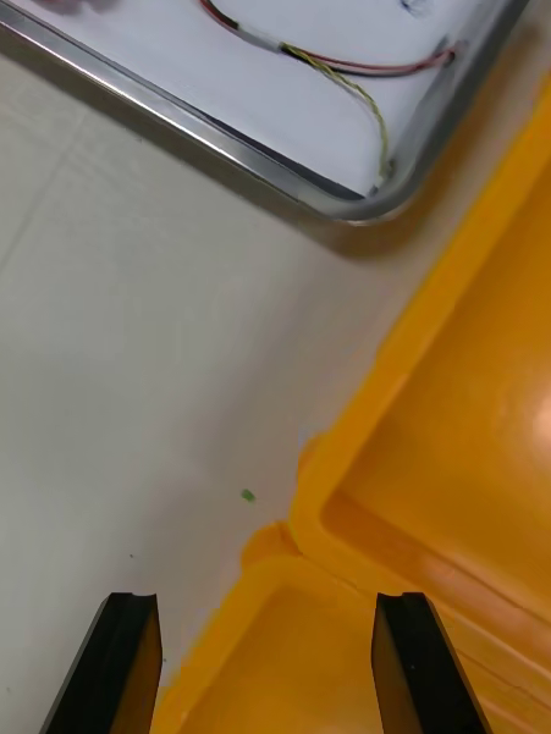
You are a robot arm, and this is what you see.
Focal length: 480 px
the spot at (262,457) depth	27.6 centimetres
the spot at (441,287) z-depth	20.8 centimetres
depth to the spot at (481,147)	26.9 centimetres
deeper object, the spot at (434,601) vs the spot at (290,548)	the spot at (290,548)
